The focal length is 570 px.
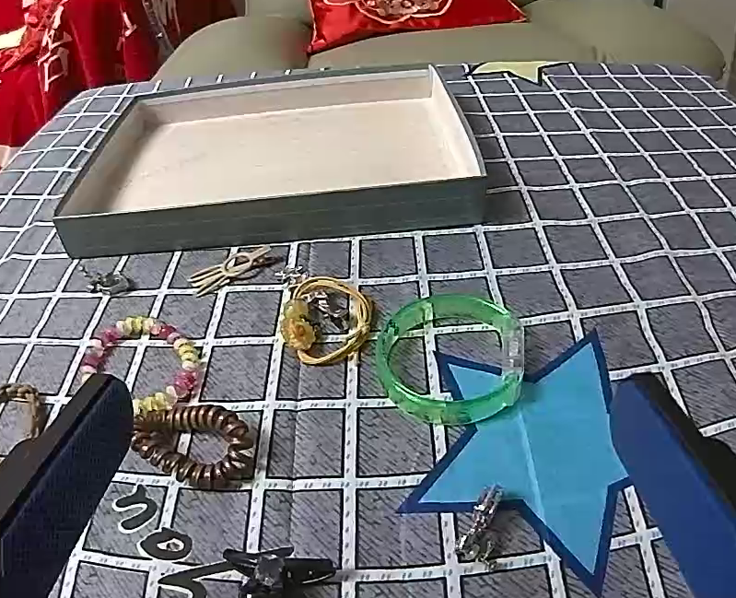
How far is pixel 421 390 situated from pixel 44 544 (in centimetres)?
21.3

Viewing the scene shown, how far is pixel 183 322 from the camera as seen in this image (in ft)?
1.030

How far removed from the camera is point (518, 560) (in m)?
0.203

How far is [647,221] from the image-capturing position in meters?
0.350

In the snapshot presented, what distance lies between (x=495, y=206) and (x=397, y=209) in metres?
0.073

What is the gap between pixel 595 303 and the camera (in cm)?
30.0

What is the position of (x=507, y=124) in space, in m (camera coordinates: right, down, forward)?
(0.122, -0.149, 0.467)

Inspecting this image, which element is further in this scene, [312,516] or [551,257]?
[551,257]

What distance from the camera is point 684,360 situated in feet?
0.862

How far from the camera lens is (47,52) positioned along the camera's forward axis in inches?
35.00

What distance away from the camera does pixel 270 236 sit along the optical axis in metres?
0.359

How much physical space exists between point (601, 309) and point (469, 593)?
172 millimetres

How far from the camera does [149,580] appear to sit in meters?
0.201

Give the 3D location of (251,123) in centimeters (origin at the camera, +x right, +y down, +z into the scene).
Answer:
(-10.9, -16.0, 49.7)

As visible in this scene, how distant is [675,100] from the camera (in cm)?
49.4

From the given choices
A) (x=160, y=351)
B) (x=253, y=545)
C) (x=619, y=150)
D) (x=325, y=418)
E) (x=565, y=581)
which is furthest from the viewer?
(x=619, y=150)

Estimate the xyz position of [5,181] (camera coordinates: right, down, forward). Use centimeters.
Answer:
(-34.3, -9.8, 44.7)

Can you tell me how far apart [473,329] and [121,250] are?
0.780 ft

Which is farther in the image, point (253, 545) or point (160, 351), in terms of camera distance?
point (160, 351)

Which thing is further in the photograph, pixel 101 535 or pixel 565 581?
pixel 101 535

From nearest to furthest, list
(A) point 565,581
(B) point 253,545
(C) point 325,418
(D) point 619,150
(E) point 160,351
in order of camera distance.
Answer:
(A) point 565,581, (B) point 253,545, (C) point 325,418, (E) point 160,351, (D) point 619,150

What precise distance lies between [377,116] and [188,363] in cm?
30.2

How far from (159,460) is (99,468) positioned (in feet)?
0.536
